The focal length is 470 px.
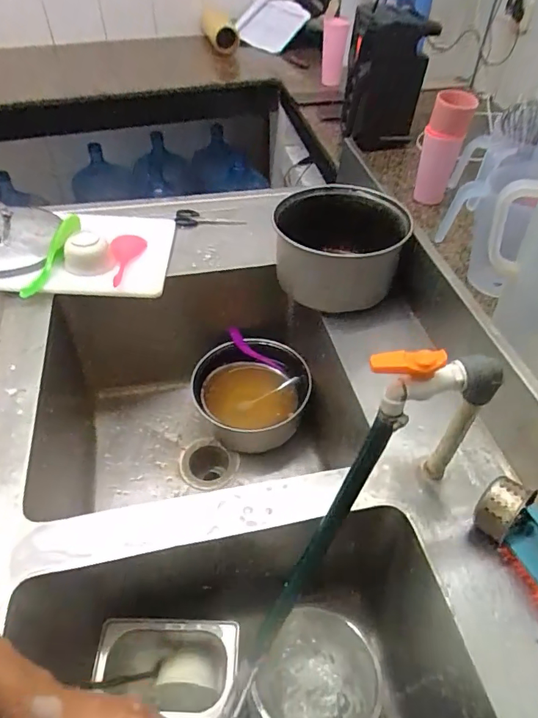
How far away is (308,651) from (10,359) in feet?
2.120

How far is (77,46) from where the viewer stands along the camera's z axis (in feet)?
6.485

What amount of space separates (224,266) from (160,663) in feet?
2.209

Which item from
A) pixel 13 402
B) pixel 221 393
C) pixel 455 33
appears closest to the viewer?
pixel 13 402

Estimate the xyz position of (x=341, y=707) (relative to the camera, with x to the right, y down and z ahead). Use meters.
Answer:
(0.100, 0.485, 0.657)

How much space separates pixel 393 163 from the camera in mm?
1287

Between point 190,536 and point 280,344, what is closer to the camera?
point 190,536

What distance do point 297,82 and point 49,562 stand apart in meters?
1.840

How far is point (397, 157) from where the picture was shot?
1269 mm

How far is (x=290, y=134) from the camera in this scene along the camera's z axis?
1.682 m

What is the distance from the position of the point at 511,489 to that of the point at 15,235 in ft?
3.091

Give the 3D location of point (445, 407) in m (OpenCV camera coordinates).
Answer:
(0.232, 0.064, 0.621)

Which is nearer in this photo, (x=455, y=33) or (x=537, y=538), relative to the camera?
(x=537, y=538)

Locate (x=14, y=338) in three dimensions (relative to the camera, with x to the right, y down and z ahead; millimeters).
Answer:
(-426, -34, 791)

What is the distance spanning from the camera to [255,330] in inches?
39.68

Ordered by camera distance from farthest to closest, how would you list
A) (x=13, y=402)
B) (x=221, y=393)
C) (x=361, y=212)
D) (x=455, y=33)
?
(x=455, y=33), (x=221, y=393), (x=361, y=212), (x=13, y=402)

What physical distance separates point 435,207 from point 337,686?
36.57 inches

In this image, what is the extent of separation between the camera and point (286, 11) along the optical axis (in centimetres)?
205.6

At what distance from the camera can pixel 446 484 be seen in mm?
626

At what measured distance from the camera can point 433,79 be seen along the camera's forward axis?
1.498 m

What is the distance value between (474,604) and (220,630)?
1.070 feet

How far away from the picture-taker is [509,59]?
143.8 centimetres

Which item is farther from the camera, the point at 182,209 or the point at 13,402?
the point at 182,209
